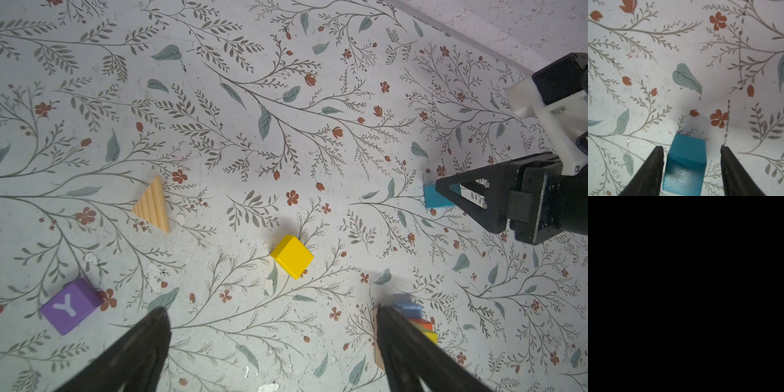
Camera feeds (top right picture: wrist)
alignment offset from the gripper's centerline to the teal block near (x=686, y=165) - left: 0.3 cm and down: 0.3 cm
